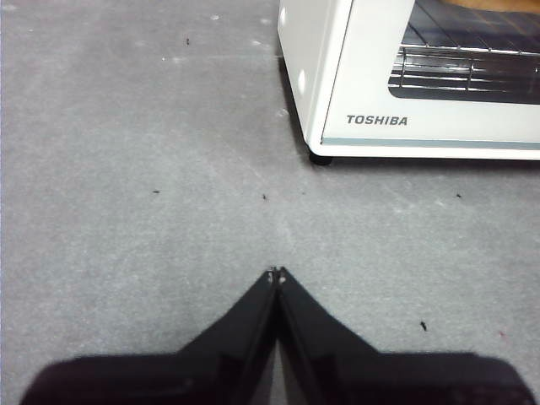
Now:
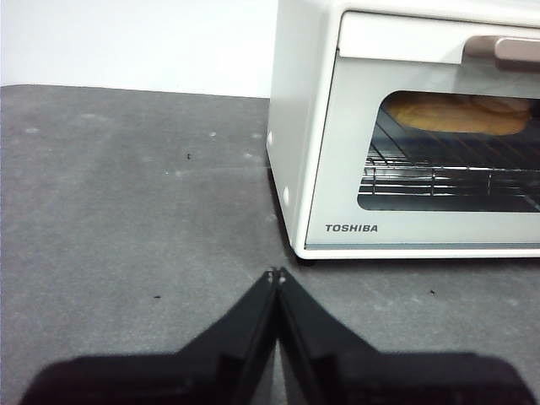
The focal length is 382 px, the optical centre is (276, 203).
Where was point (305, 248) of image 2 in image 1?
[322, 143]
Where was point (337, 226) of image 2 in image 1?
[361, 117]
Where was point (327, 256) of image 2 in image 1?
[346, 153]
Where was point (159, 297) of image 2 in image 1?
[157, 192]
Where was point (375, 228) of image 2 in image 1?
[404, 120]
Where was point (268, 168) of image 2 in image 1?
[279, 56]
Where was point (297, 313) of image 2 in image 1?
on the gripper
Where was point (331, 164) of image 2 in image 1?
[361, 34]
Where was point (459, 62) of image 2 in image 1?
out of view
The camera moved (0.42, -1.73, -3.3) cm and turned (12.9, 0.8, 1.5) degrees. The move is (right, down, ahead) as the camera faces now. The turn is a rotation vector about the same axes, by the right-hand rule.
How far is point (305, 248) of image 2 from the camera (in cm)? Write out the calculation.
Match in image 1: (322, 143)
Lens distortion: small
Corrected for the turn = (322, 143) rotated by (-12.9, -0.8, -1.5) degrees = (316, 228)
Shift in y = 228 - 248 = -20 px
Pixels from centre = 228 - 203 = 25 px
Depth = (focal length * move down - pixels from centre * move ahead) / shift = (382 * (-1.73) - 25 * (-3.3)) / (-20) = (-660.86 - (-82.5)) / (-20) = -578.36 / (-20) = 28.9 cm
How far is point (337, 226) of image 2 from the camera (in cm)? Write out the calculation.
Match in image 1: (361, 117)
Lens distortion: small
Corrected for the turn = (361, 117) rotated by (-12.9, -0.8, -1.5) degrees = (352, 202)
Shift in y = 202 - 226 = -24 px
Pixels from centre = 202 - 203 = -1 px
Depth = (focal length * move down - pixels from centre * move ahead) / shift = (382 * (-1.73) - (-1) * (-3.3)) / (-24) = (-660.86 - 3.3) / (-24) = -664.16 / (-24) = 27.7 cm
